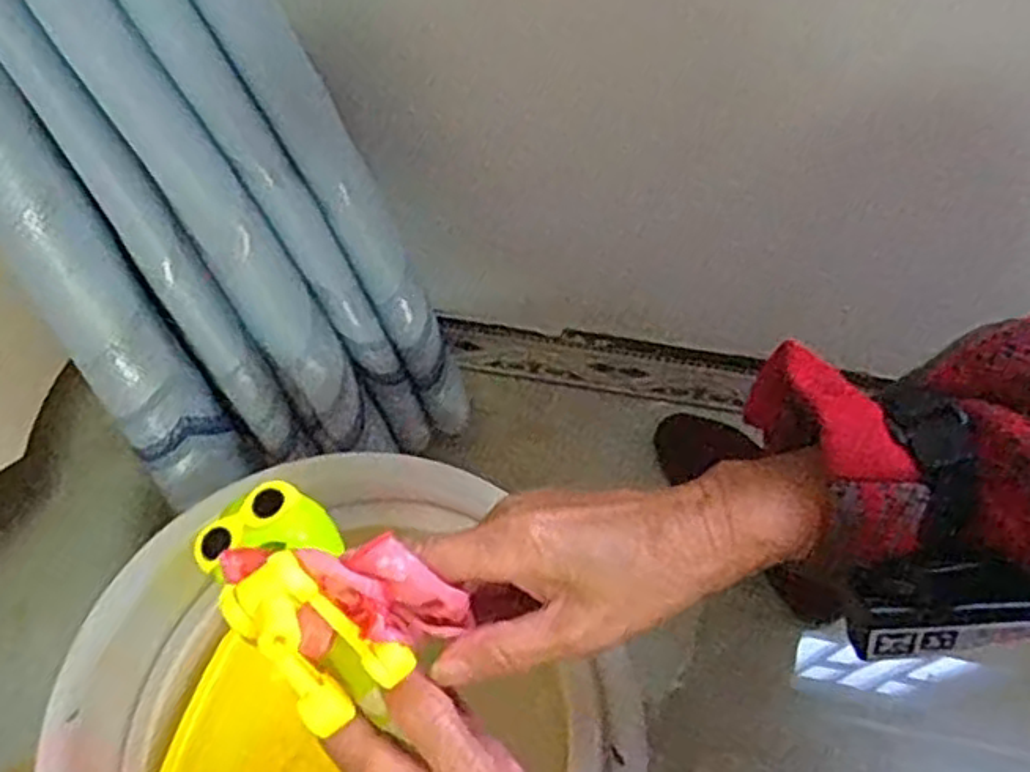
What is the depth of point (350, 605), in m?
0.288
